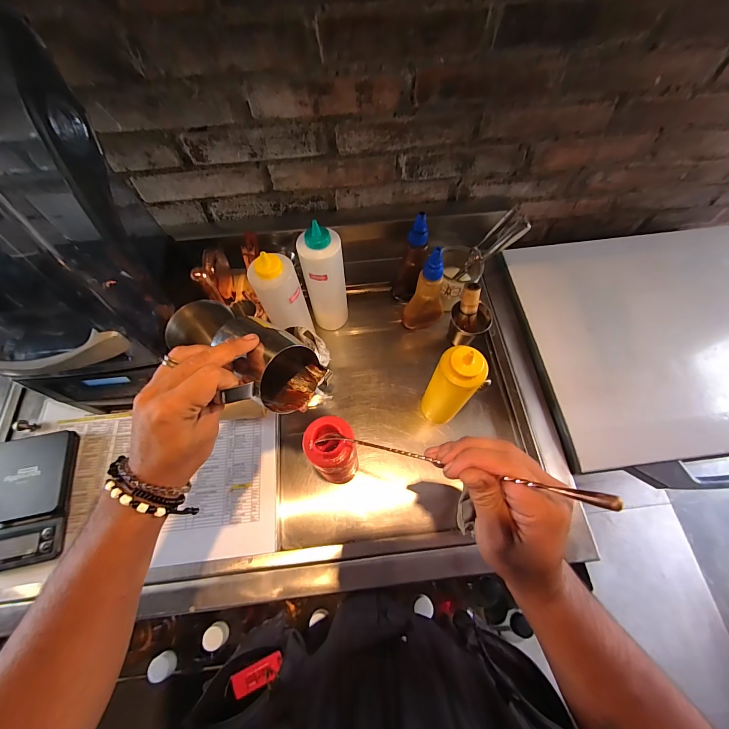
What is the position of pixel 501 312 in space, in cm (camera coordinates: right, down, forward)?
(27.4, -10.4, 67.6)

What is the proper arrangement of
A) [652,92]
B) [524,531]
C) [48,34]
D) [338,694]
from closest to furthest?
[524,531] < [338,694] < [48,34] < [652,92]

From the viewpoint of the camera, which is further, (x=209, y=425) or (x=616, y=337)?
(x=616, y=337)

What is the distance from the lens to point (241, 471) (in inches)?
21.77

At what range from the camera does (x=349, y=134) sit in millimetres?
539

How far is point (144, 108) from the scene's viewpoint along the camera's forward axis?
0.480 meters

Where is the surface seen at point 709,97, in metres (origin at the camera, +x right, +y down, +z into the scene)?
(0.552, -0.427, 0.540)

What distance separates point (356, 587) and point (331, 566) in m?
0.045

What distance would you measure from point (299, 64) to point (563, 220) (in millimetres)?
604

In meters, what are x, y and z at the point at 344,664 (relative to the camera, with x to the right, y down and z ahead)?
(-0.017, 0.268, 0.301)

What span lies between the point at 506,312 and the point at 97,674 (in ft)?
2.377

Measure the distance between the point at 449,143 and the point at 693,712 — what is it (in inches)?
28.05

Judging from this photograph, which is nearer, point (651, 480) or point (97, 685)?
point (97, 685)

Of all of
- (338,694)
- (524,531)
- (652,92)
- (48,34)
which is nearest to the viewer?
(524,531)

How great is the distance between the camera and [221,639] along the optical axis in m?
0.499

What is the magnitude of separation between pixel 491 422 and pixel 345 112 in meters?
0.553

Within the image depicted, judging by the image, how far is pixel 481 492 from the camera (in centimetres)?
24.8

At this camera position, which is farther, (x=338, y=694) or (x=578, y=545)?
(x=578, y=545)

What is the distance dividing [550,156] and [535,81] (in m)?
0.147

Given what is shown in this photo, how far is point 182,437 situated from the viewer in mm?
276

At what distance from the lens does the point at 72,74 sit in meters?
0.435

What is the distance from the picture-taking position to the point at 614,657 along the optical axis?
0.833ft

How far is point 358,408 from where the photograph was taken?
0.626 m
